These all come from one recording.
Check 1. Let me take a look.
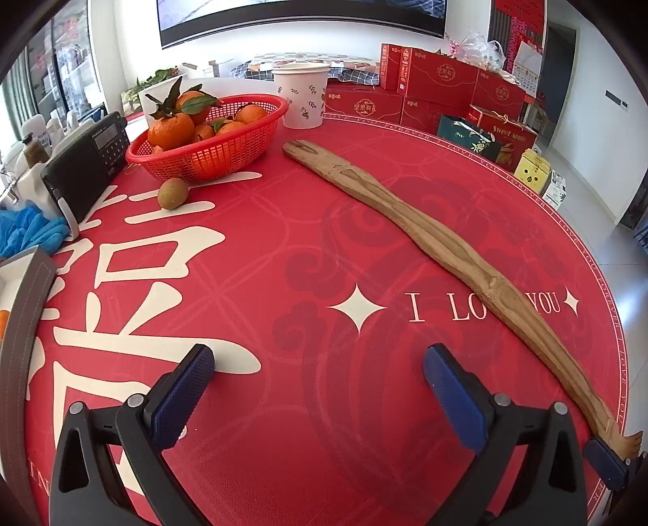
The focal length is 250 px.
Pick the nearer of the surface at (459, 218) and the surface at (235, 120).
surface at (459, 218)
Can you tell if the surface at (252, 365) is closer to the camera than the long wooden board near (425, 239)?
yes
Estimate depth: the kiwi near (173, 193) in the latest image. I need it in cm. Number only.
16.8
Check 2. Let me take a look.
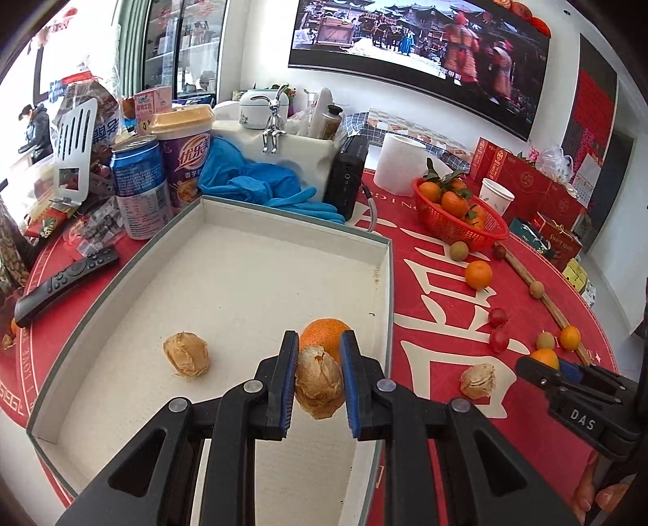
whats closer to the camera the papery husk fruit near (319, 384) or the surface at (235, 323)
papery husk fruit near (319, 384)
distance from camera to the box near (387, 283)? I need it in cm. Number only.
19.7
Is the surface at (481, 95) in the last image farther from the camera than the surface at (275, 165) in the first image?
yes
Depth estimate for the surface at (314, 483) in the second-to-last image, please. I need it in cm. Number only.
7.9
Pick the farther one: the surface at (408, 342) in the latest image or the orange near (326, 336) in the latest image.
surface at (408, 342) in the latest image
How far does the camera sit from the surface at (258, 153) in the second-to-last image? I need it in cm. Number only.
20.6
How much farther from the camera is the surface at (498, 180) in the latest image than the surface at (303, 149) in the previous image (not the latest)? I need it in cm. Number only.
84.4
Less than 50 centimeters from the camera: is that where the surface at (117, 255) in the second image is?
yes
